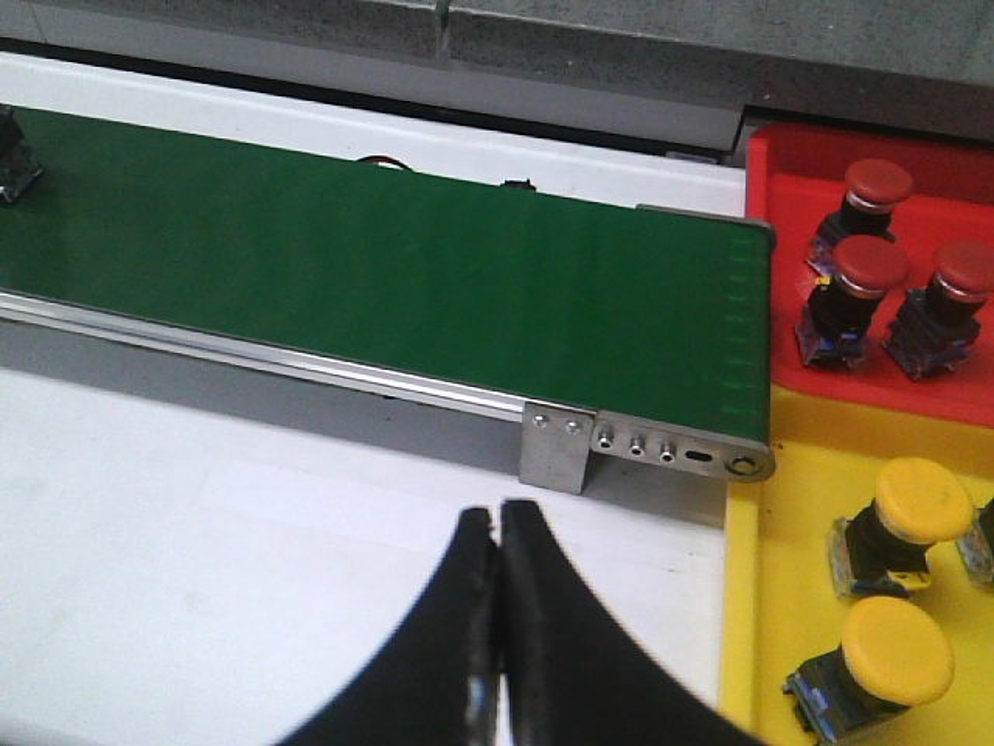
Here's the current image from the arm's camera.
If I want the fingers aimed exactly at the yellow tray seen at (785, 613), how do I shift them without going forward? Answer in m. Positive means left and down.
(-0.131, +0.166)

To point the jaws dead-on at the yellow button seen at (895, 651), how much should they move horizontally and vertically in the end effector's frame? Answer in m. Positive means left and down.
(-0.138, +0.121)

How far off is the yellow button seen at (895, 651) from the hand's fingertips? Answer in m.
0.219

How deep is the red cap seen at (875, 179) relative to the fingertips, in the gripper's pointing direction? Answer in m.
0.356

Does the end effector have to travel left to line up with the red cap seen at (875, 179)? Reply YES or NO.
NO.

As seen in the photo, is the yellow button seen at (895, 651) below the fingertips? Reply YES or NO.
YES.

